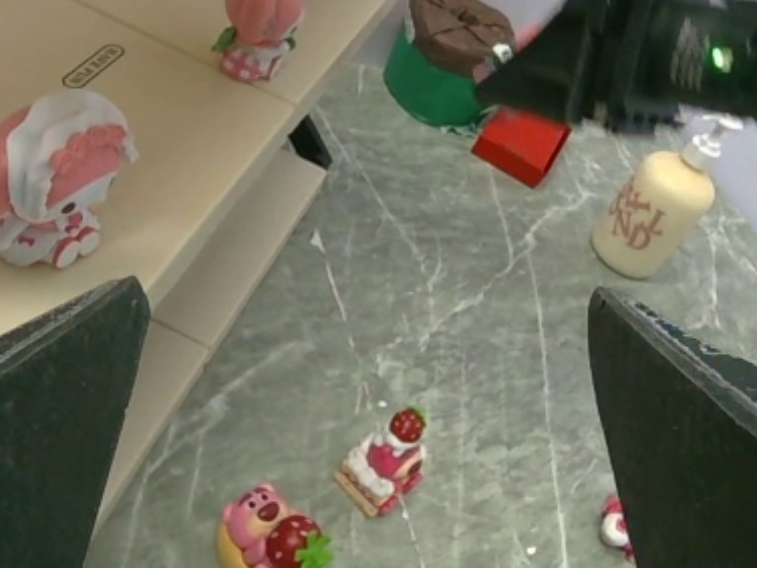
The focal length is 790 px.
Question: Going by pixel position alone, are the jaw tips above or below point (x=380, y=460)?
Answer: above

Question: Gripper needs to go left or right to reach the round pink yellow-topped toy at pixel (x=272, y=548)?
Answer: left

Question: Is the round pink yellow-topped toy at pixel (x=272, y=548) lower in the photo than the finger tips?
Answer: yes

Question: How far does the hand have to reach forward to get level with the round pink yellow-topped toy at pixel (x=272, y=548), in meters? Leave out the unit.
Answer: 0.046

